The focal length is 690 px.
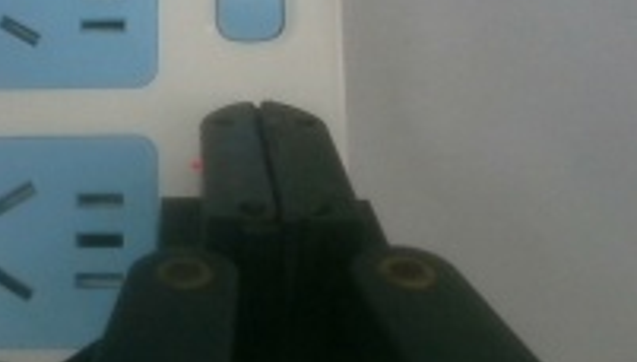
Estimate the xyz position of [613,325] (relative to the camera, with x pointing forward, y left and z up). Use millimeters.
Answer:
(151, -57, -28)

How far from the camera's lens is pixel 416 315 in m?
0.069

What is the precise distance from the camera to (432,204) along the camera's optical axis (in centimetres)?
14.7

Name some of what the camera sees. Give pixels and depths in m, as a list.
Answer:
- power strip (68, 20): 0.110 m

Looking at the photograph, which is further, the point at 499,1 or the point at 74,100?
the point at 499,1

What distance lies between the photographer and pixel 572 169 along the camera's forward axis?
0.498ft

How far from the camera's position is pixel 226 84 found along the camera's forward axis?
11.3cm

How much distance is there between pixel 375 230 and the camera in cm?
8.4

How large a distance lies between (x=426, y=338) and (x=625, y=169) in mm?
103

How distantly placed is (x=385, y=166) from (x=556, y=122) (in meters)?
0.037

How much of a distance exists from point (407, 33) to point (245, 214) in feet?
0.275

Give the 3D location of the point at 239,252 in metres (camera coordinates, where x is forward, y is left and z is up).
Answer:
(0.077, 0.009, -0.008)

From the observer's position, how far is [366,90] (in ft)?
0.481

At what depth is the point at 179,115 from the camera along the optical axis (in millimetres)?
112

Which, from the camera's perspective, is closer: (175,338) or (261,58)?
(175,338)

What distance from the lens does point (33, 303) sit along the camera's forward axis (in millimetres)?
107

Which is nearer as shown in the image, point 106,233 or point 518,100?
point 106,233
